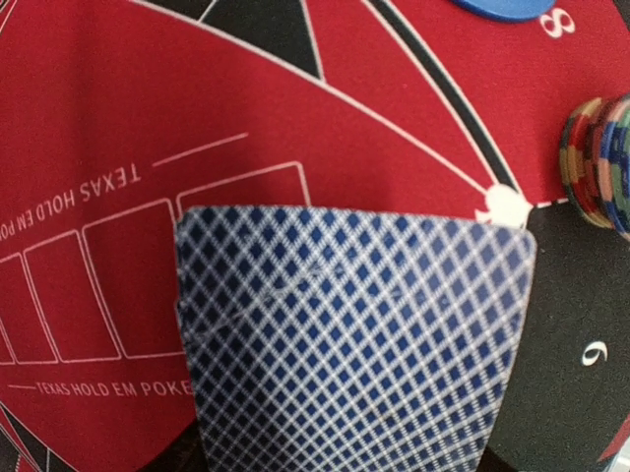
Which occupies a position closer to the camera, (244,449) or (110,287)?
(244,449)

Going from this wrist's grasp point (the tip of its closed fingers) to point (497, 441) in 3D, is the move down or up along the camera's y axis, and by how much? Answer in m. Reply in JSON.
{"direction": "down", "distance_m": 0.018}

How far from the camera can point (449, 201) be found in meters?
0.08

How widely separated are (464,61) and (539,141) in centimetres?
3.0

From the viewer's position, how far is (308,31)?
7.4 cm

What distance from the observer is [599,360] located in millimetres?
87

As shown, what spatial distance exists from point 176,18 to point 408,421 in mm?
118

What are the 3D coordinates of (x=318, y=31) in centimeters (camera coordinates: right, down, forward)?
(-0.2, -5.5, 7.4)

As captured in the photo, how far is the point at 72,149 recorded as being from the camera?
0.08m

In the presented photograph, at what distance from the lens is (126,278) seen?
0.09 meters

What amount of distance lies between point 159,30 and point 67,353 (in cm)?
11.7

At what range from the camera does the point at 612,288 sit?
8.2 cm

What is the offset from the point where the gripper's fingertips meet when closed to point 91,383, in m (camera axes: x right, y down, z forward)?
(-0.090, 0.000, 0.003)

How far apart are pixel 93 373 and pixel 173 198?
7.6 centimetres

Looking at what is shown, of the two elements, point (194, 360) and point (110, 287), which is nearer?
point (194, 360)

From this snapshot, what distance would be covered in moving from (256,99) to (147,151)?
34 mm

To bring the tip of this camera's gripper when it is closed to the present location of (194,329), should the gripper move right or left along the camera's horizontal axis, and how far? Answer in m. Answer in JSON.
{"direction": "left", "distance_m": 0.026}

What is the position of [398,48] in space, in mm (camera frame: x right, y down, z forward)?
(19, -51, 74)

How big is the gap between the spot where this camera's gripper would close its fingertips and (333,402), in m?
0.04

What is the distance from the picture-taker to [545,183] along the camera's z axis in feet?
0.26

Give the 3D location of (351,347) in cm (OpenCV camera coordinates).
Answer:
(0.5, 1.8, 5.7)

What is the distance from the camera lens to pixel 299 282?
2.23 inches

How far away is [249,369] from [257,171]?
47 mm

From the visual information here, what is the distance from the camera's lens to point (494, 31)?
0.07 meters
